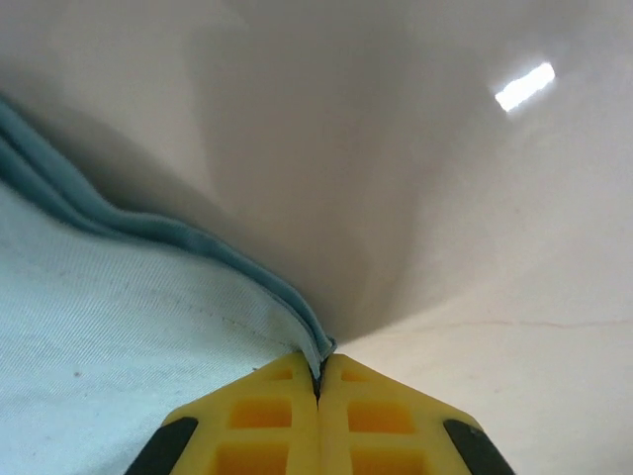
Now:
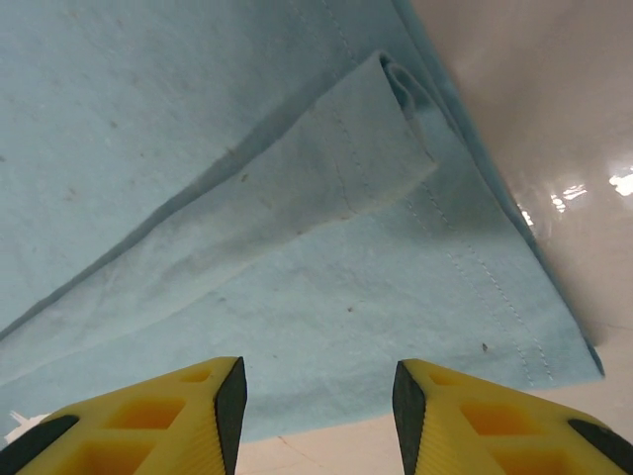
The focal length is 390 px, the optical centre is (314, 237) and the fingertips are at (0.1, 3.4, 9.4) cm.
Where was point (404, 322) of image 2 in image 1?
[148, 372]
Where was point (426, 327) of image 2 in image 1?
[176, 371]
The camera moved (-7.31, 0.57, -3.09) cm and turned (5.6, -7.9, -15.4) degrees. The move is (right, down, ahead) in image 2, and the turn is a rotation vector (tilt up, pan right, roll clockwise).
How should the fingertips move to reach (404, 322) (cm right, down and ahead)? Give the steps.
Same point in image 1: (148, 372)
Lens distortion: small
Without the rotation = (148, 372) rotated by (-5.6, 7.9, 15.4) degrees = (170, 366)
Disparity in x = 170 − 404 = -234 px
Pixels from centre = 170 − 314 = -144 px
Depth = (focal length × move right − pixels from centre × move ahead) / disparity = (390 × (-7.31) − (-144) × (-3.09)) / (-234) = (-2850.9 − 444.96) / (-234) = -3295.86 / (-234) = 14.1 cm
Right of the camera = (x − centre x) × depth / focal length = (404 − 314) × 14.1 / 390 = 3.3 cm
Down from the camera = (y − centre y) × depth / focal length = (322 − 237) × 14.1 / 390 = 3.1 cm
From the fingertips = (right, down, depth) − fingertips = (3.3, 3.1, 14.1) − (0.1, 3.4, 9.4) = (3.2, -0.3, 4.7) cm
Between the fingers? no
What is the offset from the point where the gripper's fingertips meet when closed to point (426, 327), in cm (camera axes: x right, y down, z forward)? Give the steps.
Same point in image 1: (176, 371)
Lens distortion: small
Without the rotation = (176, 371) rotated by (-5.6, 7.9, 15.4) degrees = (195, 373)
Disparity in x = 195 − 426 = -231 px
Pixels from centre = 195 − 314 = -119 px
Depth = (focal length × move right − pixels from centre × move ahead) / disparity = (390 × (-7.31) − (-119) × (-3.09)) / (-231) = (-2850.9 − 367.71) / (-231) = -3218.61 / (-231) = 13.9 cm
Right of the camera = (x − centre x) × depth / focal length = (426 − 314) × 13.9 / 390 = 4.0 cm
Down from the camera = (y − centre y) × depth / focal length = (327 − 237) × 13.9 / 390 = 3.2 cm
From the fingertips = (right, down, depth) − fingertips = (4.0, 3.2, 13.9) − (0.1, 3.4, 9.4) = (3.9, -0.2, 4.5) cm
Between the fingers? no
